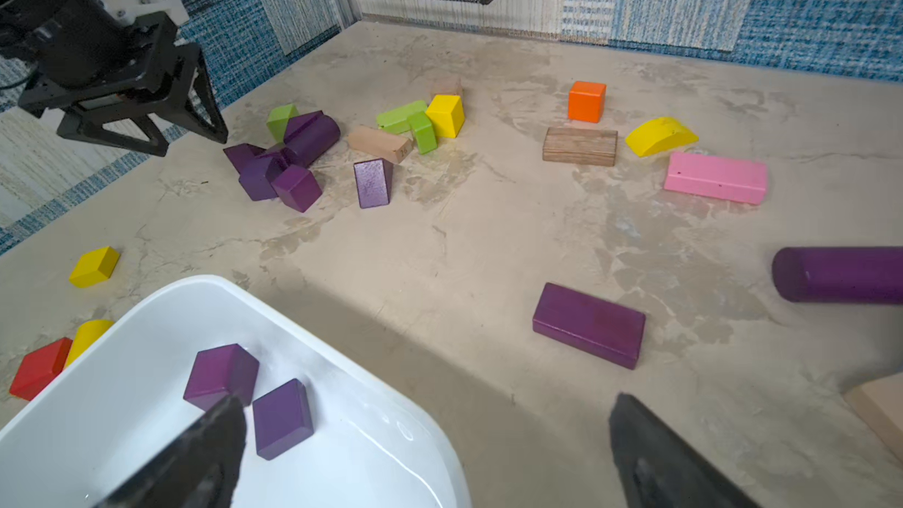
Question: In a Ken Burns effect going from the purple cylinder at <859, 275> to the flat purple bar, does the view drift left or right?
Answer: left

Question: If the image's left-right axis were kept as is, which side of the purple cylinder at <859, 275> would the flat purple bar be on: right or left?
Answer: left

